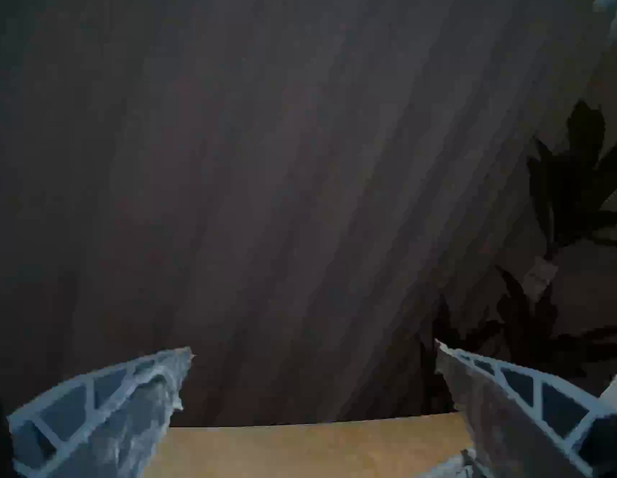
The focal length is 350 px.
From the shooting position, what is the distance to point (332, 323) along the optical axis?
3.467 ft

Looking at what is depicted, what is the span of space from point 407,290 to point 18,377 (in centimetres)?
111.2

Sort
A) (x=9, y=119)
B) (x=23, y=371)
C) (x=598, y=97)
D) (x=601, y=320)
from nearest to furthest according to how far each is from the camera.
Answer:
(x=9, y=119)
(x=23, y=371)
(x=601, y=320)
(x=598, y=97)

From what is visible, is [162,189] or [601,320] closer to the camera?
[162,189]

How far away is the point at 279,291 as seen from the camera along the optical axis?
0.92 metres

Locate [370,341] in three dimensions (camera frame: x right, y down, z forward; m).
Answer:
(0.213, 0.354, 1.179)

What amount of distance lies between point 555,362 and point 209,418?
1.08 metres

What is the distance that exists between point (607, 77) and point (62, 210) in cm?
176.0

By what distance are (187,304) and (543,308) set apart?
104.6 cm

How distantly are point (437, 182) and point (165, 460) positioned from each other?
955 mm

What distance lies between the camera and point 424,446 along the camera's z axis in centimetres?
44.7

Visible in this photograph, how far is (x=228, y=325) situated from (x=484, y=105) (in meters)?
0.95

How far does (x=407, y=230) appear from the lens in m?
1.03

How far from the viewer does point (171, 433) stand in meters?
0.31

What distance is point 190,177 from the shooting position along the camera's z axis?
27.62 inches

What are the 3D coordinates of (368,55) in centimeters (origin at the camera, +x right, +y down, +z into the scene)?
(13.1, -40.6, 75.5)

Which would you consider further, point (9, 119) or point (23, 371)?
point (23, 371)

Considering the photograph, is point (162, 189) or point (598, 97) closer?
point (162, 189)

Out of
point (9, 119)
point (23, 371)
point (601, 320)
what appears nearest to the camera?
point (9, 119)

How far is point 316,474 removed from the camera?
33.4 cm

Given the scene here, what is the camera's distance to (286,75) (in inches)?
27.53

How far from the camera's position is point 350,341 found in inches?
44.48

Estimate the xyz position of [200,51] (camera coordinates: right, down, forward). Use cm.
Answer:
(-19.4, -33.8, 61.5)
